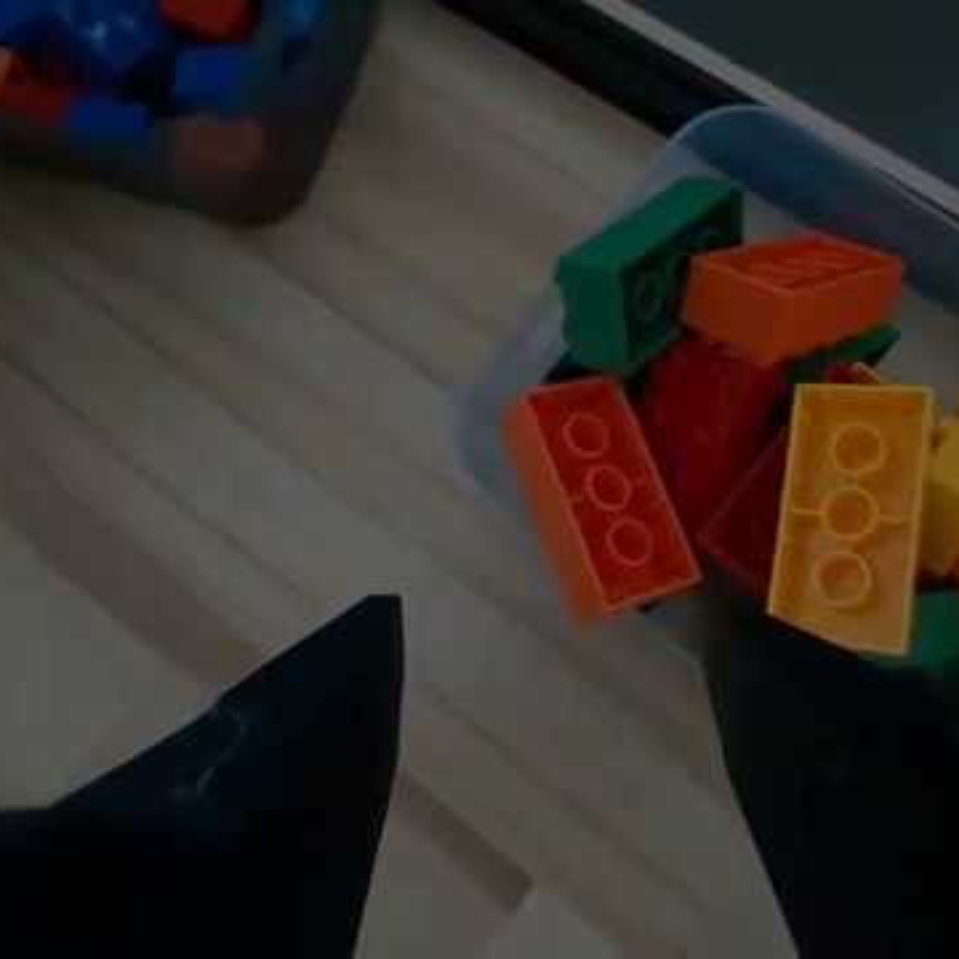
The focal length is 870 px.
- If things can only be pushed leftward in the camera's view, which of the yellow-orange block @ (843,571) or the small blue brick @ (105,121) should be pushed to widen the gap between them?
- the small blue brick
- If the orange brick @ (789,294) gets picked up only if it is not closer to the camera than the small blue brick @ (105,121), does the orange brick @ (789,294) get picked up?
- no
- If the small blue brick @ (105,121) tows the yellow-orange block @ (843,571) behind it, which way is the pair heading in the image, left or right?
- left
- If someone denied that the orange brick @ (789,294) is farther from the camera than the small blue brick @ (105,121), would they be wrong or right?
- right
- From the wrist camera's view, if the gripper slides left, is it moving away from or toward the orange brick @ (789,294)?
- away from
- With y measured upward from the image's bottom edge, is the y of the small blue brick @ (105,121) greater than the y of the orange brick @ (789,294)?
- yes
